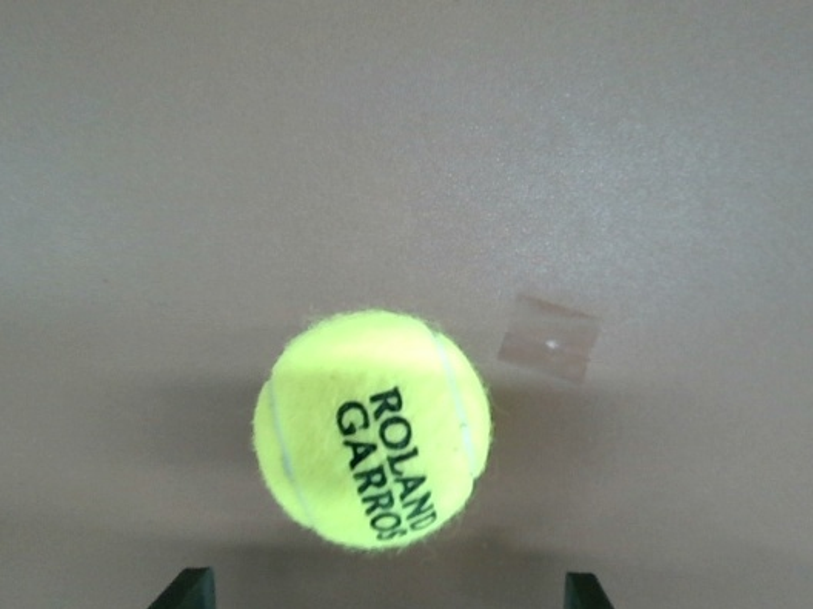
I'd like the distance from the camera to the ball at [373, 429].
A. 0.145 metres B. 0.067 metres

A

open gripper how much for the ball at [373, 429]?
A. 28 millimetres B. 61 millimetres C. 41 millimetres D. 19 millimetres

B

